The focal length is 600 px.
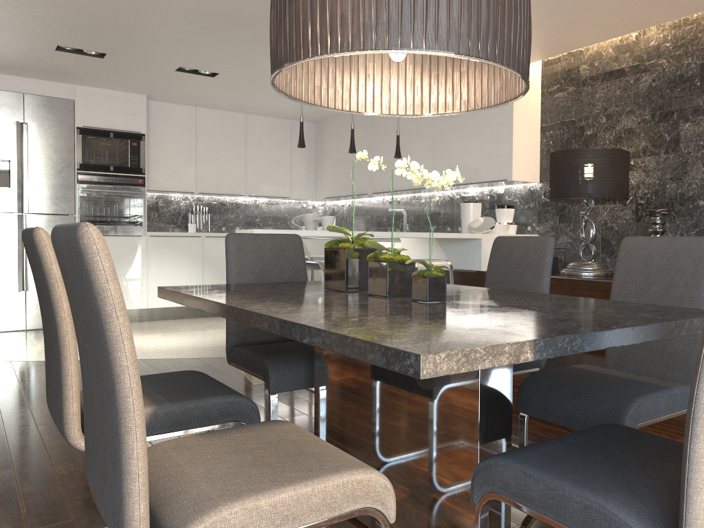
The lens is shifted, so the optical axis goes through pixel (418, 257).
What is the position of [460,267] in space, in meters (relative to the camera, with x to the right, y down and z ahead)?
(0.37, 0.09, 5.29)

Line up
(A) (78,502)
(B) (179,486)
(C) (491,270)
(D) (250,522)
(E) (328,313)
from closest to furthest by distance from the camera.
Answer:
(D) (250,522)
(B) (179,486)
(E) (328,313)
(A) (78,502)
(C) (491,270)

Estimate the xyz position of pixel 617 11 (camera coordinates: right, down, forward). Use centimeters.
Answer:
(134, -167, 409)

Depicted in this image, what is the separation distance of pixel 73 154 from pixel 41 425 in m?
4.12

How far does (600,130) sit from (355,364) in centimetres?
368

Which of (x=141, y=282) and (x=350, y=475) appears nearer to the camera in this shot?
(x=350, y=475)

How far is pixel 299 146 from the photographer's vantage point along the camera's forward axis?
4.71 metres

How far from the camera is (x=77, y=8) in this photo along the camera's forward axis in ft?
13.6

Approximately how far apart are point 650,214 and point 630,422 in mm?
2773

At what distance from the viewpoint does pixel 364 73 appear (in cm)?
174

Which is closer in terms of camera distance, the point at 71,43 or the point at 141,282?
the point at 71,43

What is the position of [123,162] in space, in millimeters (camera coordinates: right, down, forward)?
(-3181, -1029, 6521)

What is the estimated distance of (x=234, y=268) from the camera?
8.73ft

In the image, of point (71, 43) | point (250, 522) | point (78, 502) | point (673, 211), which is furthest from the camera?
point (71, 43)

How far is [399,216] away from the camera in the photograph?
719 centimetres

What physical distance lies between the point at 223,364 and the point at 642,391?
343 centimetres

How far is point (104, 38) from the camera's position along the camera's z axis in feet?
15.6

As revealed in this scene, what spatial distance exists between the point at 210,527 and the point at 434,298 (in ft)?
3.01

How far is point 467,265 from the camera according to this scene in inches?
205

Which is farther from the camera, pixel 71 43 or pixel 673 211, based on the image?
pixel 71 43

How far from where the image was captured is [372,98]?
6.74 feet

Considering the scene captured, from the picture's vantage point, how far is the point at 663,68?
4.50m

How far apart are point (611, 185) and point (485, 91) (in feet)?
8.90
